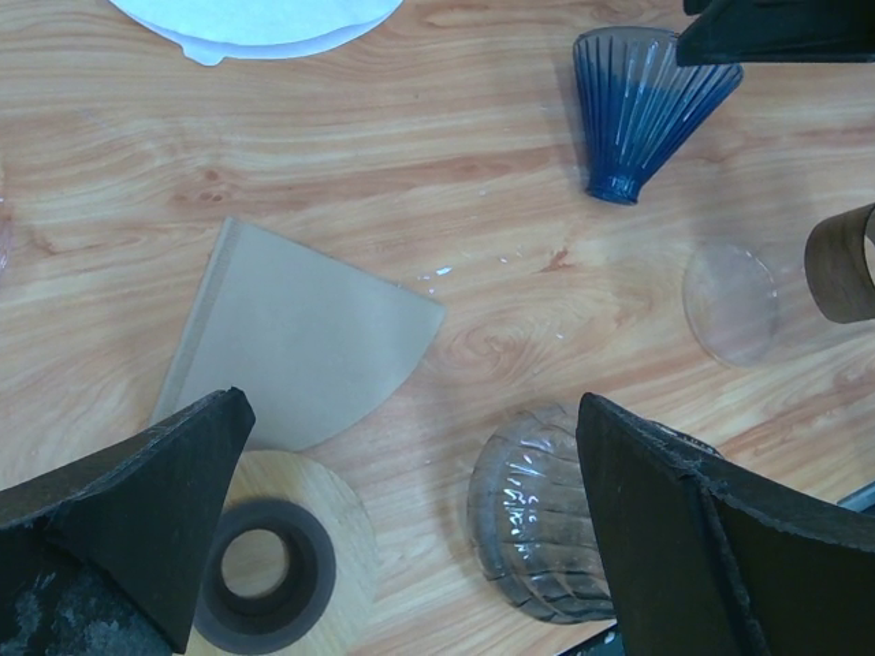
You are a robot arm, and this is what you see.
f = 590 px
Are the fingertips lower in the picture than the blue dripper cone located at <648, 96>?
Yes.
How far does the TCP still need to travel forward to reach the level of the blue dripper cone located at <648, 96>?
Only counting the approach direction, the blue dripper cone located at <648, 96> is forward of the fingertip plane by 22.0 cm.
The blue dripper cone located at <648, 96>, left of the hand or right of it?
To center on the blue dripper cone located at <648, 96>, the arm must translate right.
